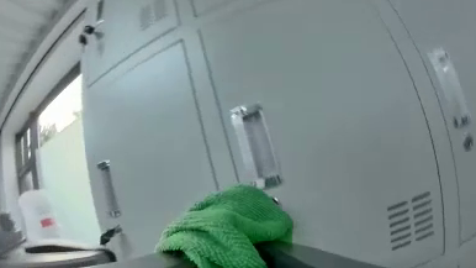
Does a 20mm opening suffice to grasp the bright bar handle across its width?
No
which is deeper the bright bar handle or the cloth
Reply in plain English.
Seen from the camera, of the bright bar handle and the cloth the further one is the bright bar handle.
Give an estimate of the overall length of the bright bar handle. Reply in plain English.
The longest measurement of the bright bar handle is around 111mm.
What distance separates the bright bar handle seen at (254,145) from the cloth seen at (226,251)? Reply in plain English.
Straight-line distance, the bright bar handle to the cloth: 169mm.
